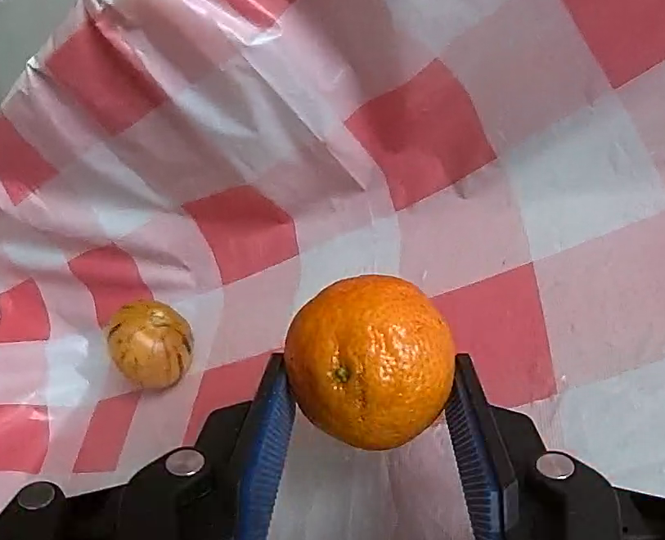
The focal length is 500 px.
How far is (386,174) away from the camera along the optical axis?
0.237 m

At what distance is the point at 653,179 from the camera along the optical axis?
0.512ft

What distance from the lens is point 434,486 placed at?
0.140 m

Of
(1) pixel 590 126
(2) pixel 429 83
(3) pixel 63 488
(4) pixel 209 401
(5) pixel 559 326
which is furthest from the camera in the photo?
(3) pixel 63 488

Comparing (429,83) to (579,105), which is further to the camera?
(429,83)

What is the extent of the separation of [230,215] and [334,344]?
6.99 inches

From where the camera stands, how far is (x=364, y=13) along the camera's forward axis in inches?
7.12

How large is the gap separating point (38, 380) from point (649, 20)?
1.402 feet

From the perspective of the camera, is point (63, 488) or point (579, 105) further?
point (63, 488)

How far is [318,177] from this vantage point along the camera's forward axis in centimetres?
24.0

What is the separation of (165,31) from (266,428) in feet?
0.560

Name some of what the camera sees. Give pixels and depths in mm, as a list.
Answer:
- orange (369, 362): 100 mm

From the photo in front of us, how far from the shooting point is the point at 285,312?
245 mm

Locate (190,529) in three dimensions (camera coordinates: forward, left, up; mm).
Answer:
(67, 22, -39)

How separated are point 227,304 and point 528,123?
0.183m

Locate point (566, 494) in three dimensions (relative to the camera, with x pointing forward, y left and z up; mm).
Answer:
(66, -35, -35)

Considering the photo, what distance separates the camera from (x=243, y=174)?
24.0cm

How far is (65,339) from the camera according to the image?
34.7 cm
